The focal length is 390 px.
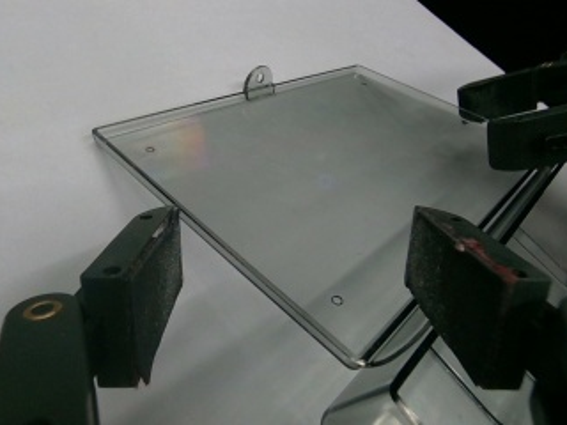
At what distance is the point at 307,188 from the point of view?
0.176 m

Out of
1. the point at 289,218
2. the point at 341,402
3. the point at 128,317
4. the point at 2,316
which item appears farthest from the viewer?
the point at 289,218

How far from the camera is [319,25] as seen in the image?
0.917 feet

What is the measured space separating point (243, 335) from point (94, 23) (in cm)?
16.4

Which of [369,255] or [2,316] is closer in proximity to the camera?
[2,316]

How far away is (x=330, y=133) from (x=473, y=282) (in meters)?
0.143

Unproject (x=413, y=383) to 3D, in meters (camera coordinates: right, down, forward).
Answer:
(0.044, 0.058, 0.134)

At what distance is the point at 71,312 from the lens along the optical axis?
6.4 centimetres

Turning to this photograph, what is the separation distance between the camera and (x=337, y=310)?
13.0 centimetres

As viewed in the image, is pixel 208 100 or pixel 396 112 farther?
pixel 396 112

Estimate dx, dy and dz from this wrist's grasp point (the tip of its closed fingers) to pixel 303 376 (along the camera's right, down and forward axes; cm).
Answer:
(0.4, 4.6, 1.2)

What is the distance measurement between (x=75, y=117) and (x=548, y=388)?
0.532ft

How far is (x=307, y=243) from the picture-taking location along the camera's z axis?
0.502ft

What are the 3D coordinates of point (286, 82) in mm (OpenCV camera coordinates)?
(1, -74, 220)

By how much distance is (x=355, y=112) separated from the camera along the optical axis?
23.0cm

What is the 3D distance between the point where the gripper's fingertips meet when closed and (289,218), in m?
0.047

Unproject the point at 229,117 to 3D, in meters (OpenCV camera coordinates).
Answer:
(-0.026, -0.045, 0.183)

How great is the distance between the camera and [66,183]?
12.8 cm

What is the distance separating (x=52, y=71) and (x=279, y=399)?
154 millimetres

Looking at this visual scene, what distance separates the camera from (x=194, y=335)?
11.8cm

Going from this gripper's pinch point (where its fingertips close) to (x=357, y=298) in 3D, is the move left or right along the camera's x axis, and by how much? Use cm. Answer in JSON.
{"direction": "right", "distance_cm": 2.4}

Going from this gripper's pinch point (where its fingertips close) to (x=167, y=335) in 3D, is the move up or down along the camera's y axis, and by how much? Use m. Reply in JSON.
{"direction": "down", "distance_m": 0.030}

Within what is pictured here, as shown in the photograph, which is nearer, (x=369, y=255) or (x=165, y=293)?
(x=165, y=293)

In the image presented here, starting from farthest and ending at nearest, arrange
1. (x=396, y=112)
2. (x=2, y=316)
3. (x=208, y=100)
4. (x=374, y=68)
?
1. (x=374, y=68)
2. (x=396, y=112)
3. (x=208, y=100)
4. (x=2, y=316)

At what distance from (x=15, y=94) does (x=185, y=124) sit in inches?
2.58

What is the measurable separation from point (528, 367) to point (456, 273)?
0.066ft

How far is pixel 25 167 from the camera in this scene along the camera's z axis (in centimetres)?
12.5
